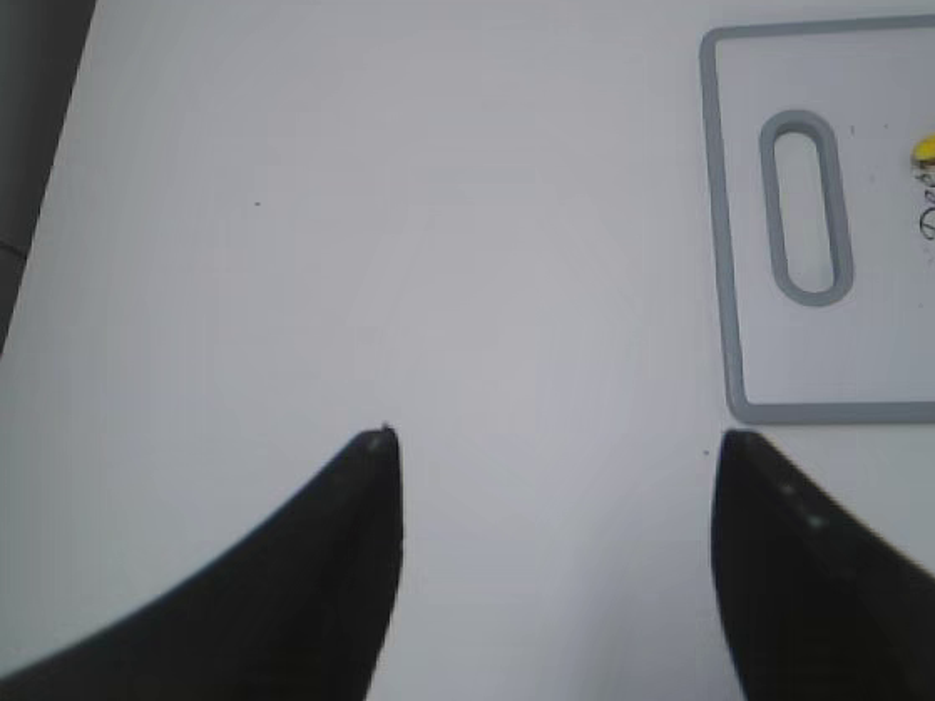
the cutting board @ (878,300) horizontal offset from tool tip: Right: 7 in.
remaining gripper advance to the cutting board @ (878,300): 11 in.
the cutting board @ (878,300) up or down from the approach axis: Down.
